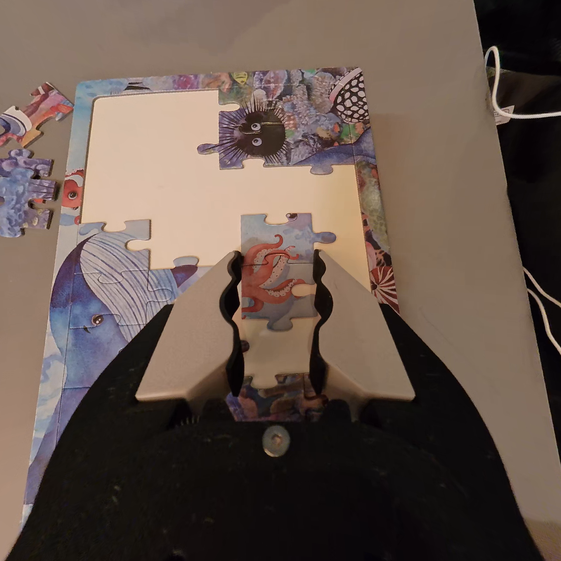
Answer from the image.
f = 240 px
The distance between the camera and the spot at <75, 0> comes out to 7.7 inches.
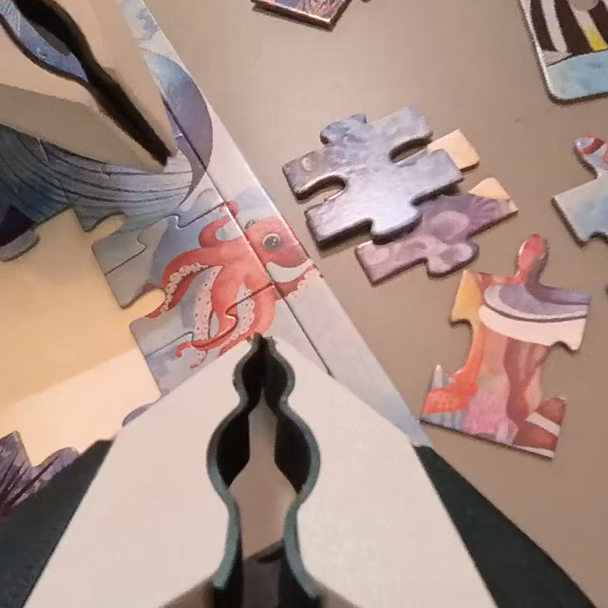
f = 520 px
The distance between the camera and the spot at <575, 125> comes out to 7.0 inches.
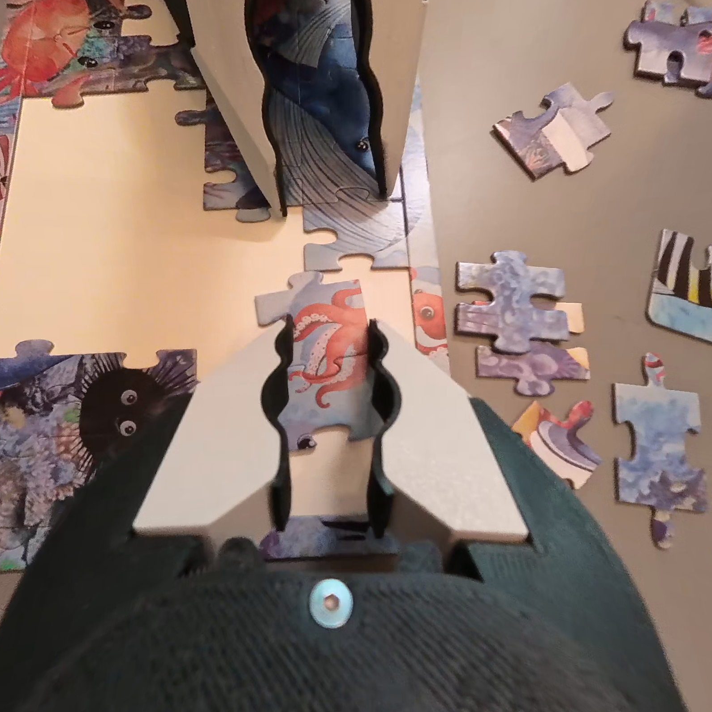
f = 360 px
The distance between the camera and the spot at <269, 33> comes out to 7.4 inches.
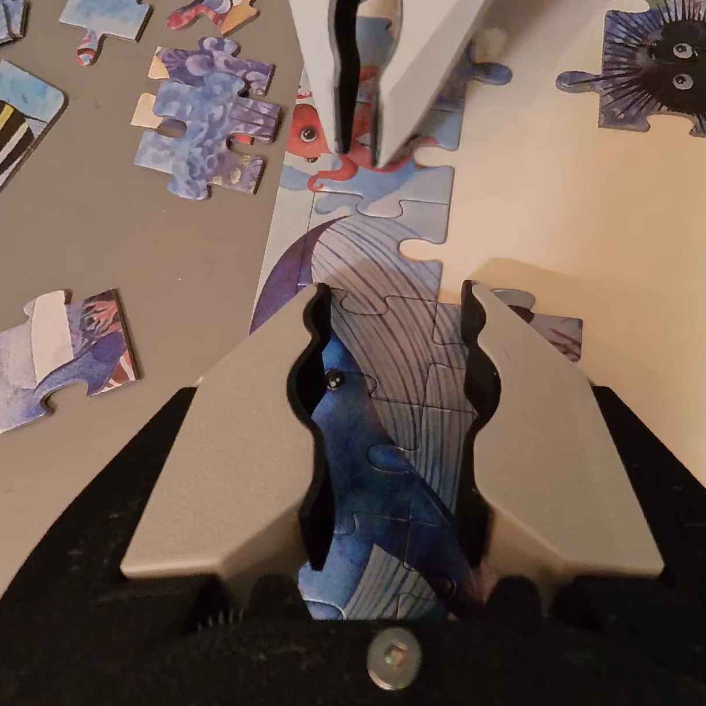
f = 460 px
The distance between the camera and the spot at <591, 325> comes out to 5.5 inches.
